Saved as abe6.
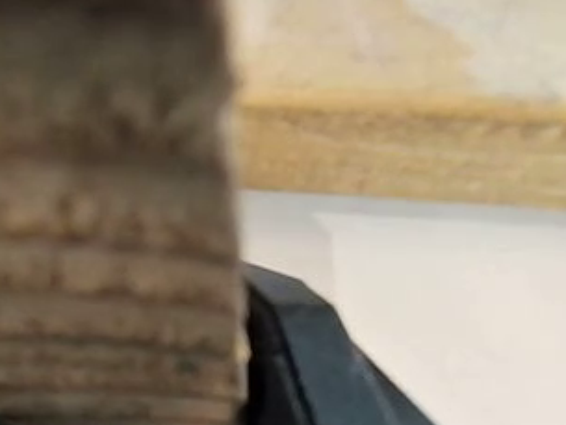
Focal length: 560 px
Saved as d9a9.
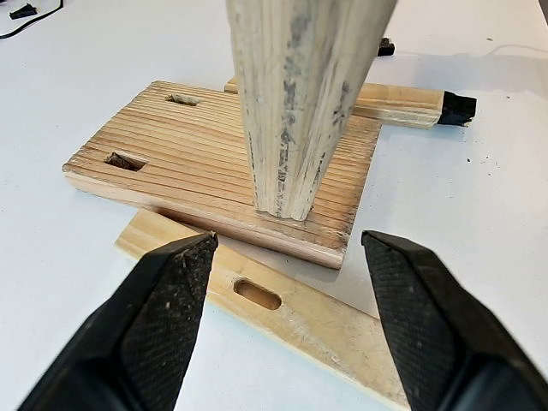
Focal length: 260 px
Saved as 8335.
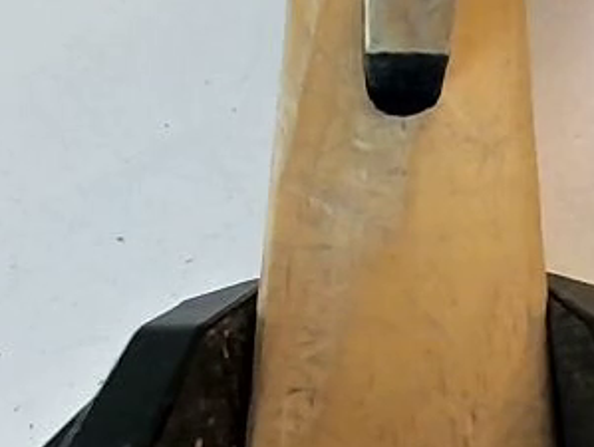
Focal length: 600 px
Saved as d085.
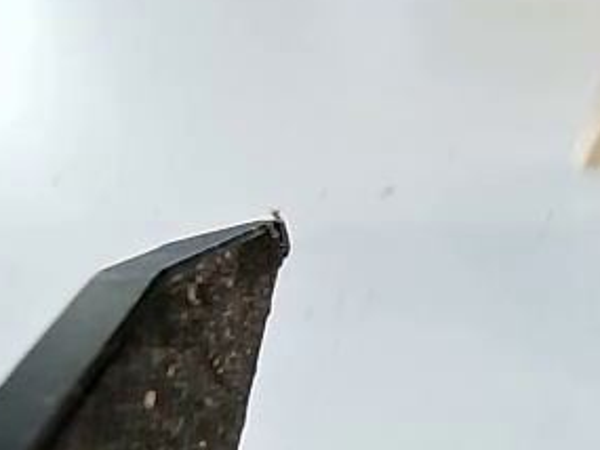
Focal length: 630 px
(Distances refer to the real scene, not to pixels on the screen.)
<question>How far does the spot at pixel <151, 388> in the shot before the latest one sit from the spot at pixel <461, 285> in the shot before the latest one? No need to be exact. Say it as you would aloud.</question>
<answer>Four centimetres.</answer>
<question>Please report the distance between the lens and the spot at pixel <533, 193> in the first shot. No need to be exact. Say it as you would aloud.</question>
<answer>Eleven centimetres.</answer>
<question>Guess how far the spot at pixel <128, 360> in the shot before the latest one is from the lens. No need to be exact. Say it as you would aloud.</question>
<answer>Seven centimetres.</answer>
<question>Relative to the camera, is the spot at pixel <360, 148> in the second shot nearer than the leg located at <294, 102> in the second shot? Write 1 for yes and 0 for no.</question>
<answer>0</answer>
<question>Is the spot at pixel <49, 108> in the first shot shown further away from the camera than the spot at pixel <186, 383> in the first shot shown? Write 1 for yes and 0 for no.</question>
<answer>0</answer>
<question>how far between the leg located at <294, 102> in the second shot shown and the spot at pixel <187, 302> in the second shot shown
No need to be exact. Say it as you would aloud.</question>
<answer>Seven centimetres.</answer>
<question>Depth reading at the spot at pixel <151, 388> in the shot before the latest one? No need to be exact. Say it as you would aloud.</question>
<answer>Seven centimetres.</answer>
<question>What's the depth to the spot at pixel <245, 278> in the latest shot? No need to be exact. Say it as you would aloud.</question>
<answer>Nine centimetres.</answer>
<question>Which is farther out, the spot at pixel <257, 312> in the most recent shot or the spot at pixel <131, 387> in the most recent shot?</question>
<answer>The spot at pixel <257, 312> in the most recent shot.</answer>
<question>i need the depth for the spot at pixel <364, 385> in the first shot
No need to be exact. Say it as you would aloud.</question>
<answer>Six centimetres.</answer>
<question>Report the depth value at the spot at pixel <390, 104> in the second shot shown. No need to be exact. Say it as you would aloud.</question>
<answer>Twenty-four centimetres.</answer>
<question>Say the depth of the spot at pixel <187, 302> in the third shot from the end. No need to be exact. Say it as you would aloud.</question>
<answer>Eight centimetres.</answer>
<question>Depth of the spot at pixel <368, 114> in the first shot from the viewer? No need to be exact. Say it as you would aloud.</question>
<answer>Nine centimetres.</answer>
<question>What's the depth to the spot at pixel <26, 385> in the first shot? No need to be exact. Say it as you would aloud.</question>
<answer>Six centimetres.</answer>
